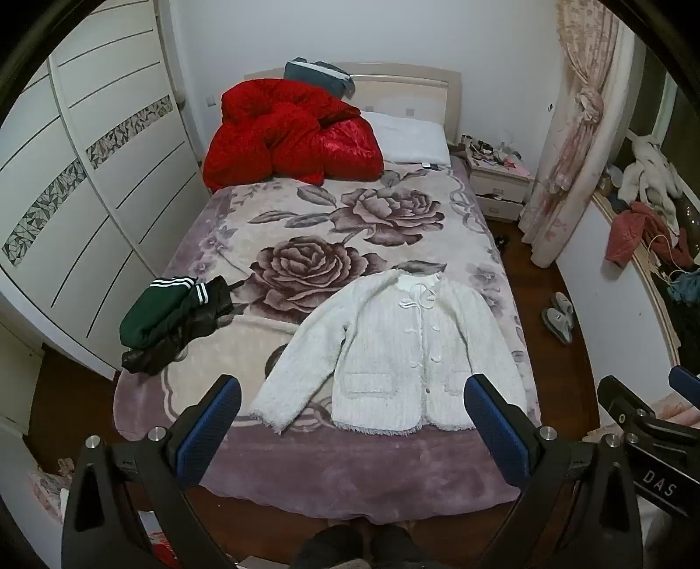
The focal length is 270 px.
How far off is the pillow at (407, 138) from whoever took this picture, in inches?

Depth: 58.3 in.

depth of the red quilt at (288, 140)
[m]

Depth: 1.204 m.

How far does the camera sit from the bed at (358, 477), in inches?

Maybe 23.4 in.

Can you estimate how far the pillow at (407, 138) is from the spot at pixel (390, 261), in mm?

The distance is about 1016 mm.

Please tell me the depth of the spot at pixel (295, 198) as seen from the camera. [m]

Depth: 1.265 m.

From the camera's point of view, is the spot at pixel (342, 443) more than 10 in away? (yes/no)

yes

